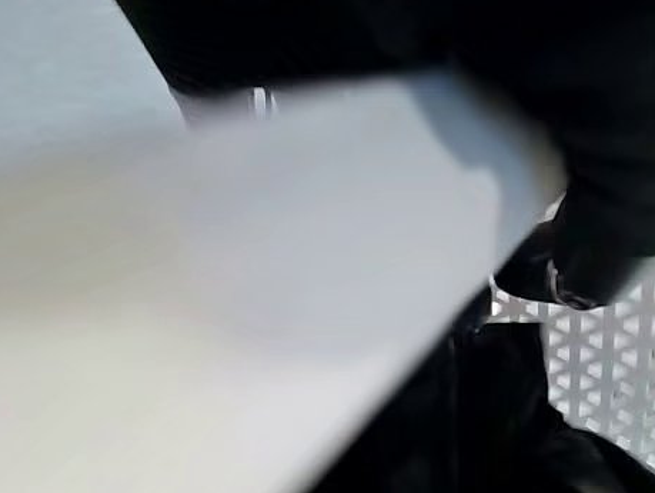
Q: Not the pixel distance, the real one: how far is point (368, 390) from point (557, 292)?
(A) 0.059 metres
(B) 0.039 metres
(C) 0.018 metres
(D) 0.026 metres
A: A
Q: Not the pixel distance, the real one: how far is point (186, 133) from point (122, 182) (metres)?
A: 0.009 metres
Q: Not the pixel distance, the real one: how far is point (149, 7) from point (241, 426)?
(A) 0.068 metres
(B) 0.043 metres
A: A
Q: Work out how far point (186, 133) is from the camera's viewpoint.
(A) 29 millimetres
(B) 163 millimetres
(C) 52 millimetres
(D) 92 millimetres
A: C
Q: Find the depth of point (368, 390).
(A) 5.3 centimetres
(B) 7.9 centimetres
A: A
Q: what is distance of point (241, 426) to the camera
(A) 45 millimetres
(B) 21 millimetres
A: A
